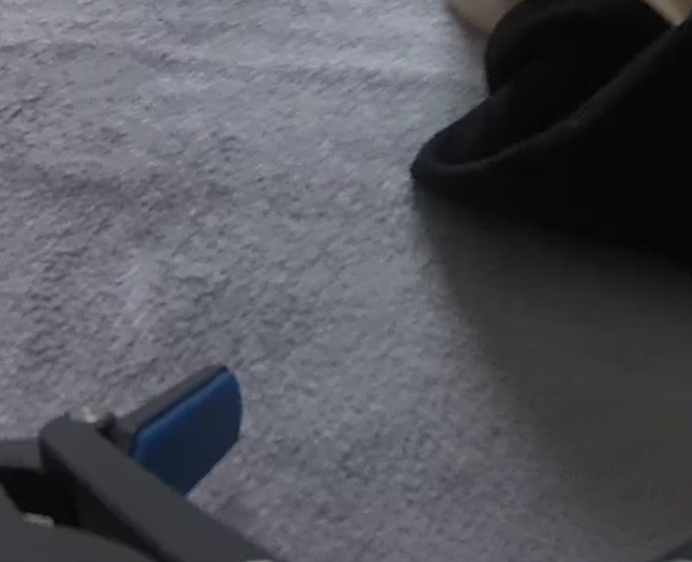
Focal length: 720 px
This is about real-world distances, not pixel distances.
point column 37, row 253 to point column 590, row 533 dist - 16.3 centimetres
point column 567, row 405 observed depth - 17.3 centimetres
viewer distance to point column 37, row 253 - 19.1 centimetres
